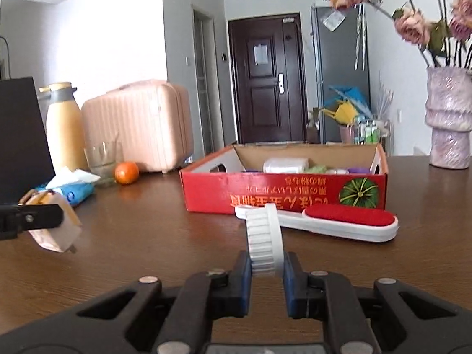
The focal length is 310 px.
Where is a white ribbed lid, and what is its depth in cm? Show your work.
Position in the image: (264, 239)
Edge pixels: (260, 207), (269, 275)
Size in the image = √((269 - 260)² + (275 - 207)²) = 69 px
True size ≈ 3.1 cm
Distance = focal length × true size / size in the image = 310 × 3.1 / 69 = 13.9 cm
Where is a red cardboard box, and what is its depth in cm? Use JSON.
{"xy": [283, 193], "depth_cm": 45.8}
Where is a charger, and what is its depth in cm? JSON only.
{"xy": [56, 231], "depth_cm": 18.2}
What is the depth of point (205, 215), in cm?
50.6
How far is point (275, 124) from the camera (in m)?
4.989
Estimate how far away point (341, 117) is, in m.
2.783
